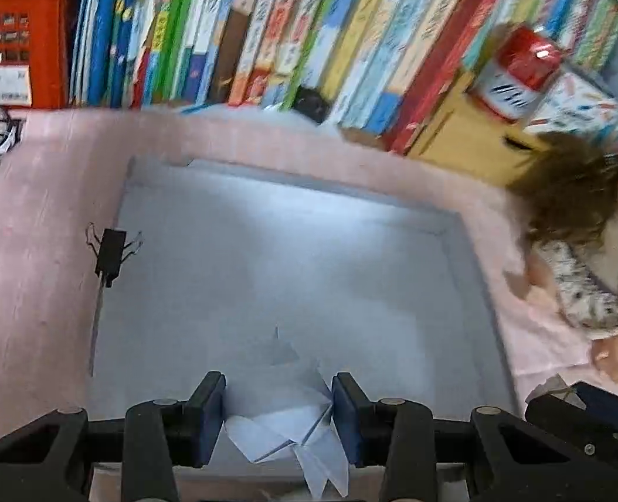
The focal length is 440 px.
Q: depth from camera for the spot at (x=143, y=436)
[mm]
A: 79mm
Q: Depth estimate for the spot at (x=10, y=334), please. [mm]
A: 228mm
Q: What's the depth of the spot at (x=102, y=327) in this frame, in mm?
A: 239mm
Q: Between the spot at (x=19, y=9) and the spot at (x=80, y=144), what's closest to the camera?
A: the spot at (x=19, y=9)
Q: What distance is the spot at (x=471, y=309) from the camera at, in mm?
A: 366mm
Q: What's the distance from my viewpoint to the spot at (x=345, y=243), in mm?
A: 366mm
Q: The spot at (x=345, y=243) is how far from the spot at (x=19, y=9), in mm?
A: 338mm
